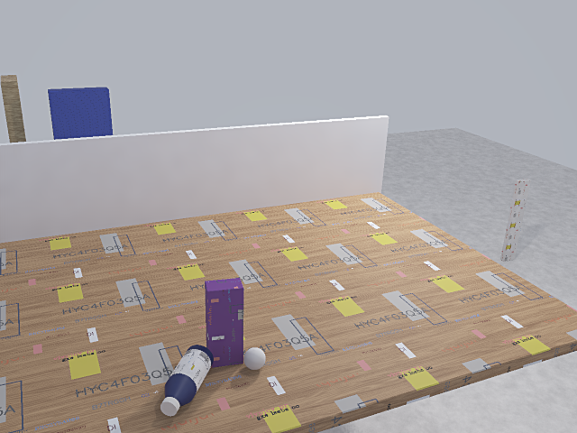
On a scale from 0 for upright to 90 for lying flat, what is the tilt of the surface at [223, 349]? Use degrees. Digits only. 0
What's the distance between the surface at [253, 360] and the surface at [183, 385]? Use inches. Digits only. 6.1
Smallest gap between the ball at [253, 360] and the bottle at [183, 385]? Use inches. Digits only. 2.3
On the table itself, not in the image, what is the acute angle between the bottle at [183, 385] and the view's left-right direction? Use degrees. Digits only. 78
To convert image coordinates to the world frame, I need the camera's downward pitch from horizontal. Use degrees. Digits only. 23
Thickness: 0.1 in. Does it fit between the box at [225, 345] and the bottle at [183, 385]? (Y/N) Y.
